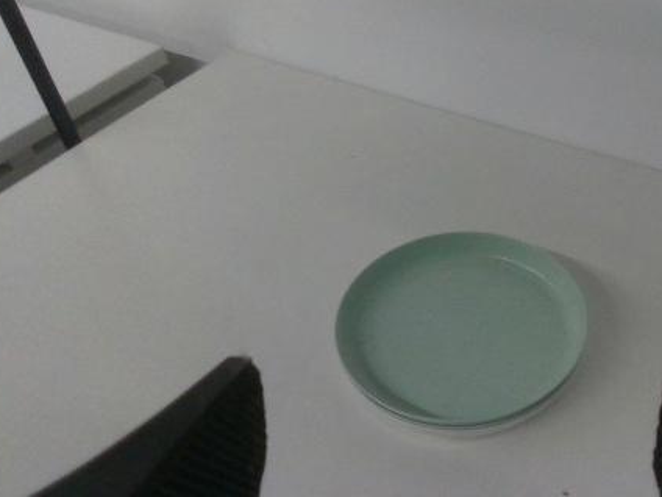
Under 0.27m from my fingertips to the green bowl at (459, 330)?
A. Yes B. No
B
